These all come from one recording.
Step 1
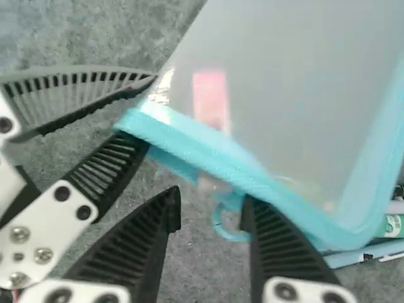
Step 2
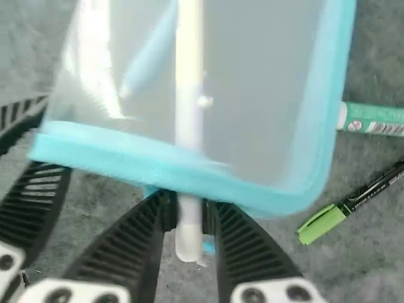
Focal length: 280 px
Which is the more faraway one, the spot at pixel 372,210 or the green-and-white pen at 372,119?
The spot at pixel 372,210.

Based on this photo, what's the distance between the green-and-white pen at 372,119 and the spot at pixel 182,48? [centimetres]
About 14.7 centimetres.

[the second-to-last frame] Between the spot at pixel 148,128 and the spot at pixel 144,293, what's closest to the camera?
The spot at pixel 144,293.

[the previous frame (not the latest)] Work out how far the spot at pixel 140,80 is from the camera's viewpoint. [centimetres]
About 16.3 centimetres.

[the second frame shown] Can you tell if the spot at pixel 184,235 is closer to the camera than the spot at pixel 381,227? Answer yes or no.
Yes.

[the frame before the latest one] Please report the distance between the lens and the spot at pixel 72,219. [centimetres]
About 11.7 centimetres.

